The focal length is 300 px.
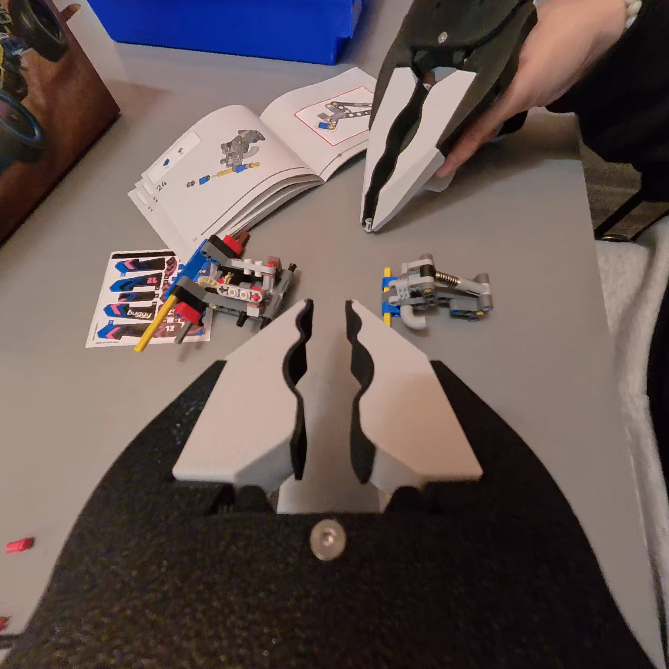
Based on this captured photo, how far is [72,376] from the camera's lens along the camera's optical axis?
193 millimetres

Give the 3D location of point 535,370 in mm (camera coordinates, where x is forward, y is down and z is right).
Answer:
(192, 24, 128)

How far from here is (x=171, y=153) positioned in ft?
0.831

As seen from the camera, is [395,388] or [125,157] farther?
[125,157]

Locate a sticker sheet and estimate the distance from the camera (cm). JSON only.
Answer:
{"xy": [129, 303], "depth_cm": 21.4}

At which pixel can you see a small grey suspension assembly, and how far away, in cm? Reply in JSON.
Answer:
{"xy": [435, 291], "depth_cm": 17.9}

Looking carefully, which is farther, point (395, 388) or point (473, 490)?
point (395, 388)

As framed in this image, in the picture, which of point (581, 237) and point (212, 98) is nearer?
point (581, 237)

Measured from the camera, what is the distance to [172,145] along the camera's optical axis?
255 millimetres

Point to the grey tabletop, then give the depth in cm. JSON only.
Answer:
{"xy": [557, 417], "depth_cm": 18.2}

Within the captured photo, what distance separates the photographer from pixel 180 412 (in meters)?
0.077

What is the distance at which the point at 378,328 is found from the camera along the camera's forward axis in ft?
0.369

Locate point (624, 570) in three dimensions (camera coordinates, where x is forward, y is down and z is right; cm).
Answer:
(15.2, 11.9, 14.6)

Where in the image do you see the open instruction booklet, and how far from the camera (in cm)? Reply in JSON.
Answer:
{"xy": [244, 160], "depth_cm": 23.5}

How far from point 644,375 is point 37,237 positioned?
477 millimetres

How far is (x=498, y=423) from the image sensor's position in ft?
0.249

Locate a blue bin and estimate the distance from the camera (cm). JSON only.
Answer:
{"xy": [225, 14], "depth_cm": 29.6}

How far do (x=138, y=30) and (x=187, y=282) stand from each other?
352 mm

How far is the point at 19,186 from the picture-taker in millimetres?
231

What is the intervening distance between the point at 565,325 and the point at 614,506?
108 millimetres

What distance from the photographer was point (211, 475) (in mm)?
63

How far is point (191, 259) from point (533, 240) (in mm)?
253
